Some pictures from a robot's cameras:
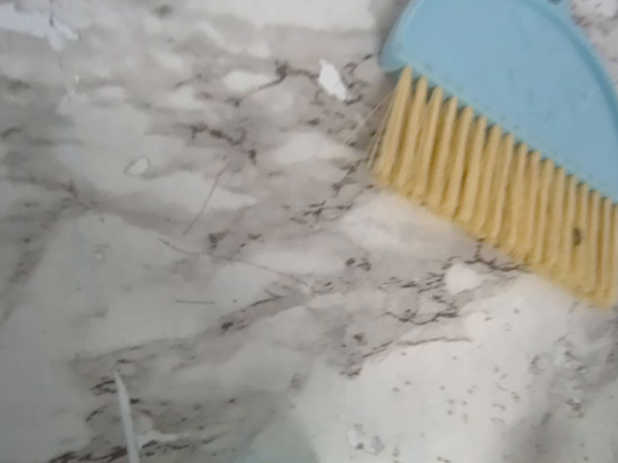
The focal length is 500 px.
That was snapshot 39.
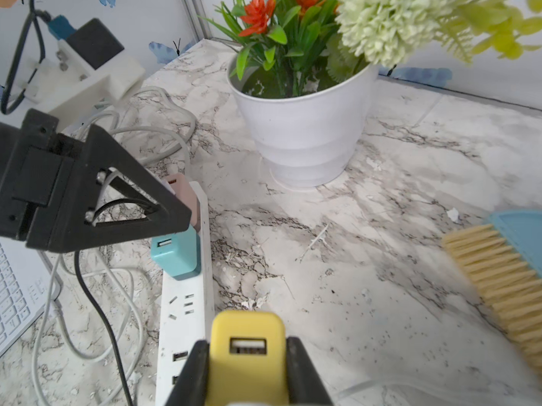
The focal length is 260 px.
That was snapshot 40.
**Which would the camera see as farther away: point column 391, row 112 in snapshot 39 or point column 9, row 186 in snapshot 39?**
Point column 391, row 112 in snapshot 39

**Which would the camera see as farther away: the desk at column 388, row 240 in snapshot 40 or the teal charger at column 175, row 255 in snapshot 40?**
The desk

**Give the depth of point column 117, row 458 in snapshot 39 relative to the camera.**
0.12 meters

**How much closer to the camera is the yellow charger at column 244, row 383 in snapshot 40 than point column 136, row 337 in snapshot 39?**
0.05 meters

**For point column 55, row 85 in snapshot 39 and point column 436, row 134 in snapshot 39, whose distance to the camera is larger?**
Point column 436, row 134 in snapshot 39

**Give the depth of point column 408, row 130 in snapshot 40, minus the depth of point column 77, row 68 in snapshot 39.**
0.18 meters

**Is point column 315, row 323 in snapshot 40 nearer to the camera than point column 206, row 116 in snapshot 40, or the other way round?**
Point column 315, row 323 in snapshot 40

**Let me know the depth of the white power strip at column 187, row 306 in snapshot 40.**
0.21 meters

